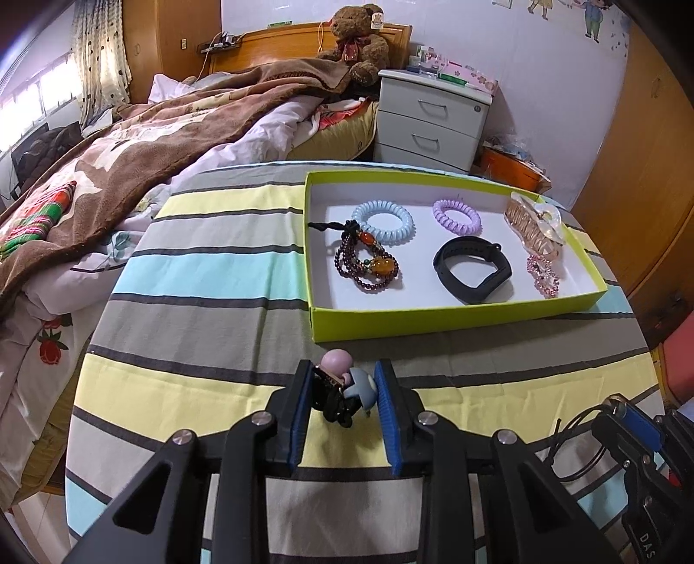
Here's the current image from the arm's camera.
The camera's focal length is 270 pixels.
<question>Check: the brown blanket seen at (x=173, y=129) nearer than 40 centimetres to camera? (Y/N)</question>
<answer>N</answer>
<question>Work out which of the blue ball seen at (x=362, y=388) and the black wristband seen at (x=472, y=270) is closer to the camera.</question>
<answer>the blue ball</answer>
<question>The white nightstand seen at (x=433, y=121) and pixel (x=537, y=155): which one is nearer to the camera?</question>
<answer>the white nightstand seen at (x=433, y=121)</answer>
<question>Quick sanity check: the striped cloth seen at (x=216, y=269) more than 13 centimetres out from the camera? (Y/N)</question>
<answer>Y</answer>
<question>In terms of depth, which comes first from the camera: pixel (x=237, y=514) or the lime green box seen at (x=433, y=314)?</question>
<answer>pixel (x=237, y=514)</answer>
